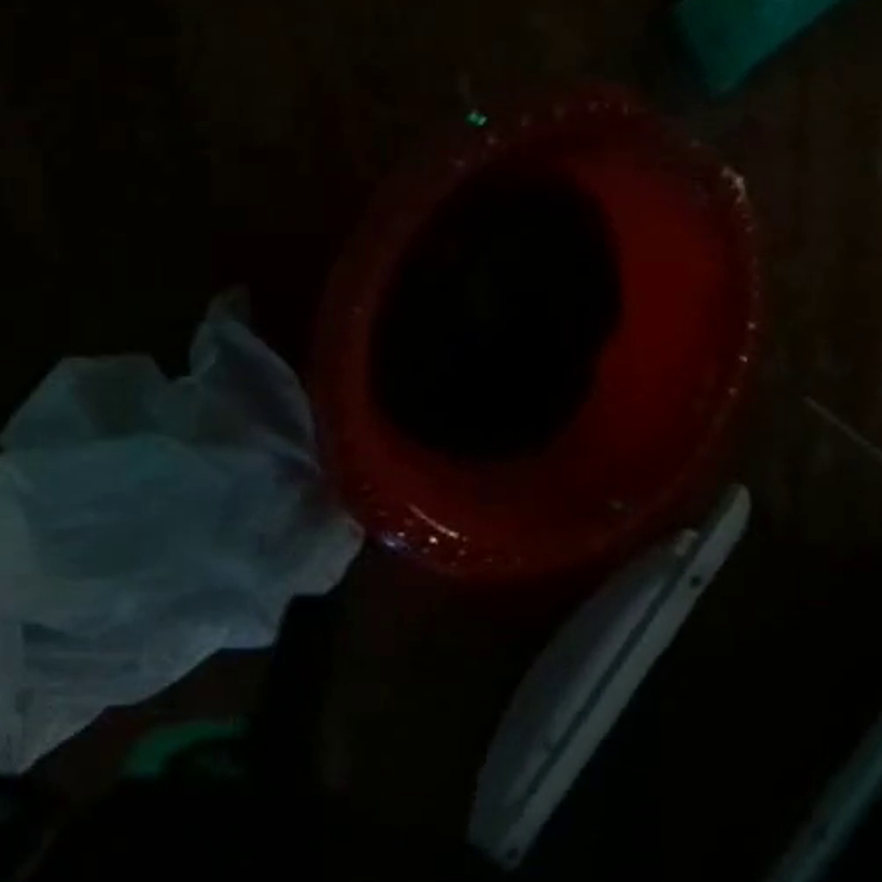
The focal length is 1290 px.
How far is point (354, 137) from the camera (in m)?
0.361
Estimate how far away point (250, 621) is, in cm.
40.1
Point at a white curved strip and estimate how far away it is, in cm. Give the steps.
Location: (610, 677)
Endpoints: (557, 634), (637, 688)
Size in pixels = √((637 - 557)² + (688 - 634)²) = 97 px
True size ≈ 3.5 cm
Depth = focal length · true size / size in pixels = 1290 · 3.5 / 97 = 46.5 cm
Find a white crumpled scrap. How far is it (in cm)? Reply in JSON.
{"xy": [120, 554], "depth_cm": 37.1}
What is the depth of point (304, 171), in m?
0.359
